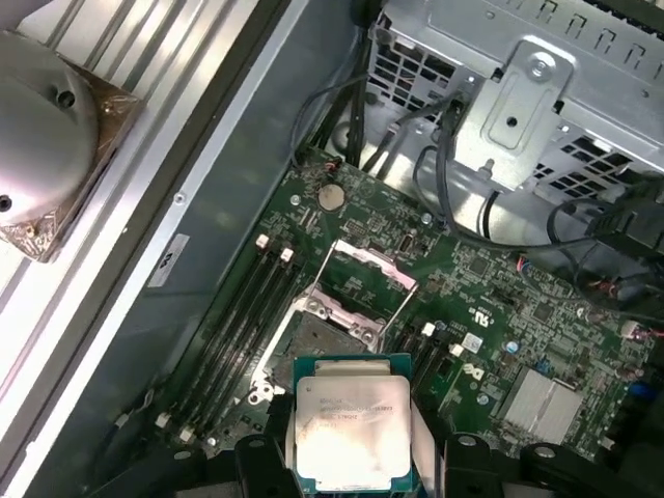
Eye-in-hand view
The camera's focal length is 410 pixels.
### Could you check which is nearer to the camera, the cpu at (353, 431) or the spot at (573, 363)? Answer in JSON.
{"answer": "cpu at (353, 431)"}

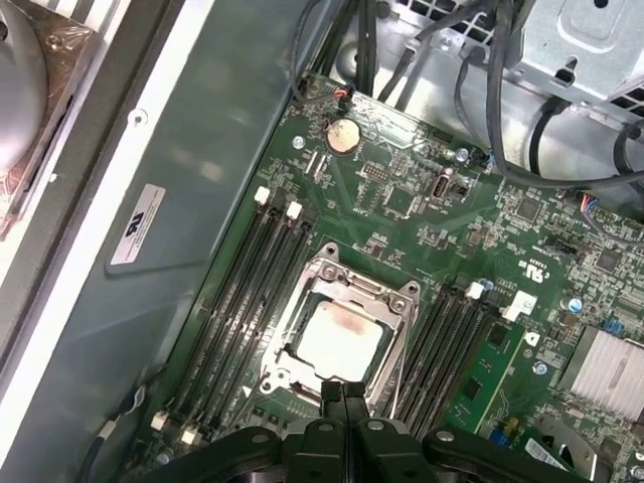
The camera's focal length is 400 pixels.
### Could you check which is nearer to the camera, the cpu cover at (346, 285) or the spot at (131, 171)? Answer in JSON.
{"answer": "spot at (131, 171)"}

